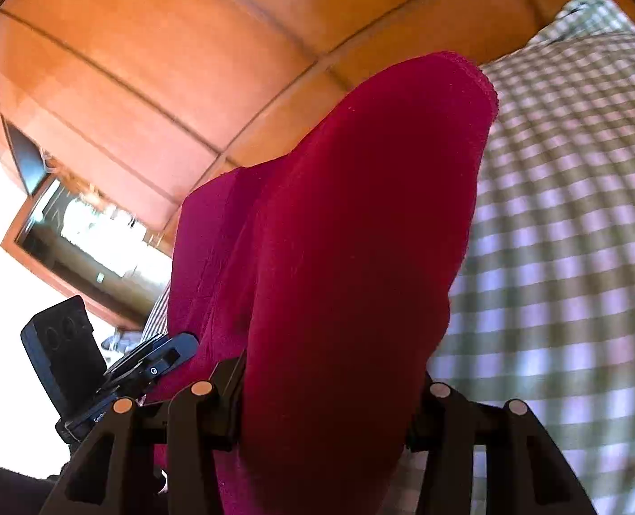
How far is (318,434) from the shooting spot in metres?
0.063

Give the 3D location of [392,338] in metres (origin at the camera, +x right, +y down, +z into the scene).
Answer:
(0.020, 0.022, 0.071)

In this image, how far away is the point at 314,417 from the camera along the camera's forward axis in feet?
0.211

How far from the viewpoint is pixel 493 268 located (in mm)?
171

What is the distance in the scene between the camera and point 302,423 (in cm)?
6.4

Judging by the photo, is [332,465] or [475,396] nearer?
[332,465]

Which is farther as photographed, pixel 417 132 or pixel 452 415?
pixel 417 132

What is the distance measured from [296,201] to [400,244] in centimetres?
3.2

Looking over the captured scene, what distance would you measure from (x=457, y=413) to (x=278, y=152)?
0.689 metres

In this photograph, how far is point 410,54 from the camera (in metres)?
0.381

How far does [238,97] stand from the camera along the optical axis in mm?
546

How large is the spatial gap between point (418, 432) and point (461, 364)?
0.110 metres

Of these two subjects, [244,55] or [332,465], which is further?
[244,55]

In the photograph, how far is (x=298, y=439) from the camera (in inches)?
2.48

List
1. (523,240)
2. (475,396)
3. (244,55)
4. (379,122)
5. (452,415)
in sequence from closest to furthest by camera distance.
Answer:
(452,415), (379,122), (475,396), (523,240), (244,55)

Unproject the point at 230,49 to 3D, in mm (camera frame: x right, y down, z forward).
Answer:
(-179, -435, 437)

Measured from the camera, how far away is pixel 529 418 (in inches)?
2.04

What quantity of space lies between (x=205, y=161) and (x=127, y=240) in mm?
2713

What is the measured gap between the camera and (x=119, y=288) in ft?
9.928

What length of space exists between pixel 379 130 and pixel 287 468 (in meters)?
0.105

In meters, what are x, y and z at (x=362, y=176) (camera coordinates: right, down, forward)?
(0.013, -0.023, 0.078)

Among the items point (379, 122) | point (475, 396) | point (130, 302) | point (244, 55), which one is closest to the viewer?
point (379, 122)

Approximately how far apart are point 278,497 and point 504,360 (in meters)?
0.143
